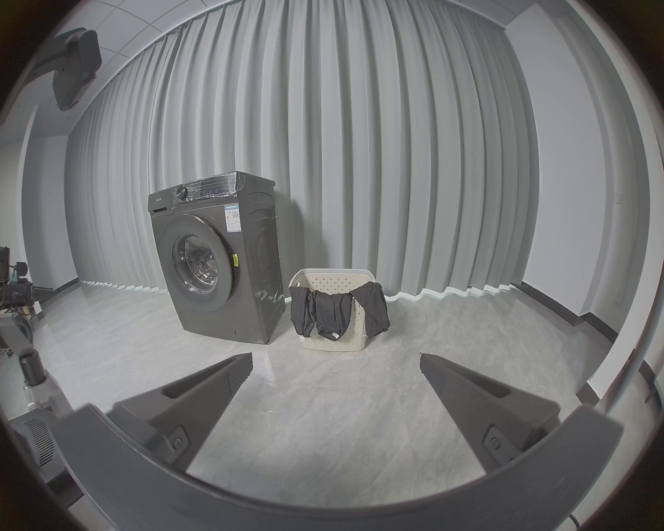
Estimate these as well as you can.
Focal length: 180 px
Comparing the spot at pixel (324, 188) and the spot at pixel (387, 403), the more distant object is the spot at pixel (324, 188).
The spot at pixel (417, 254) has a depth from the camera of one hundred twenty-two centimetres.
A string stretched from the spot at pixel (440, 309) to the spot at pixel (258, 141) would measure one hundred seventy-three centimetres.
From the spot at pixel (324, 188) to the spot at pixel (387, 403) it is one hundred twenty-three centimetres.
The distance between the lens and the spot at pixel (258, 141) is one hundred three centimetres.
The spot at pixel (382, 143) sits one hundred four centimetres from the camera.
The segment joining the spot at pixel (400, 106) and the spot at pixel (382, 143) has a length of twenty-eight centimetres.
The distance from the camera to the spot at pixel (440, 309) is one hundred fifteen centimetres.
